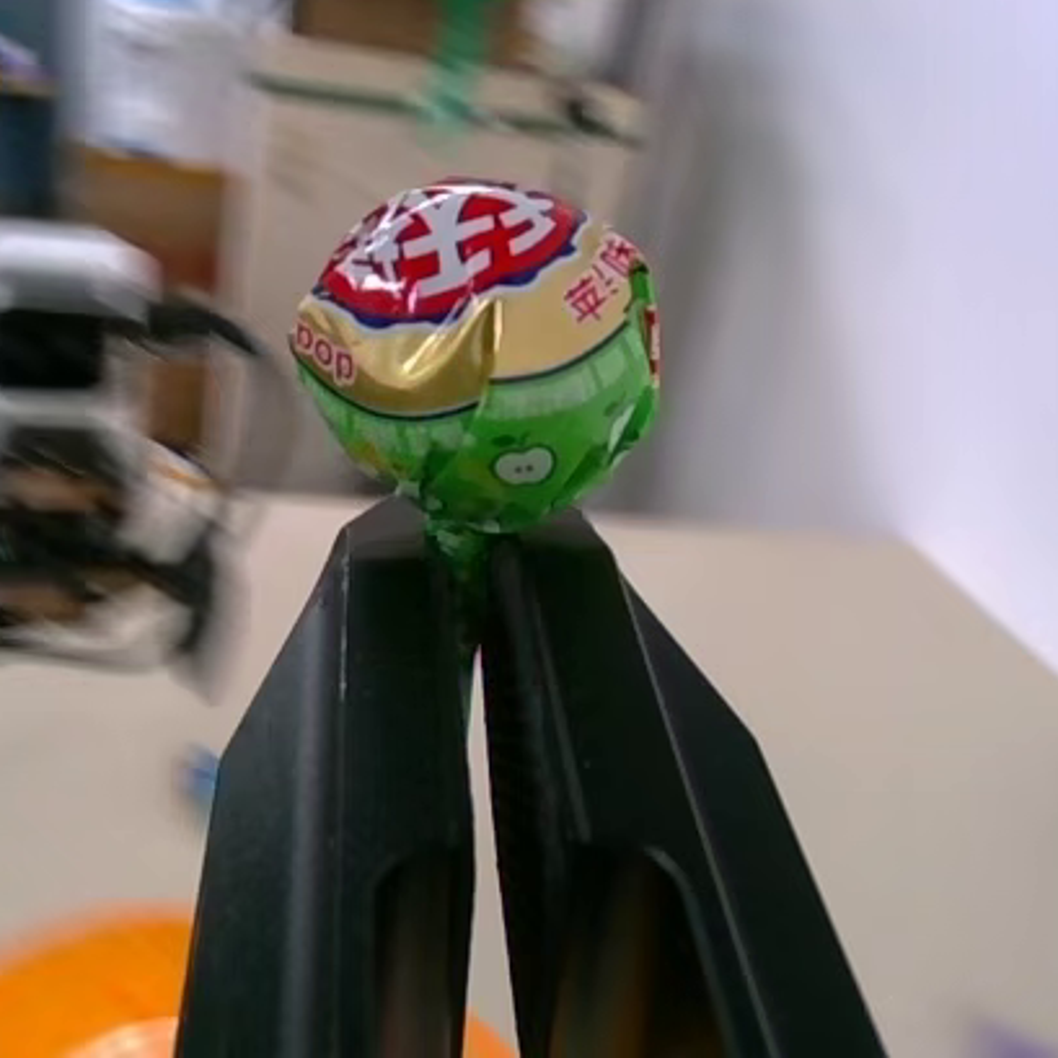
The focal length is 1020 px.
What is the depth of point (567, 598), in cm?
7.2
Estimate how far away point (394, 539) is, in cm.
7.8
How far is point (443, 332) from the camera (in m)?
0.07
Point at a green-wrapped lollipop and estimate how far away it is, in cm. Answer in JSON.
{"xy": [479, 347], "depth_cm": 7.2}
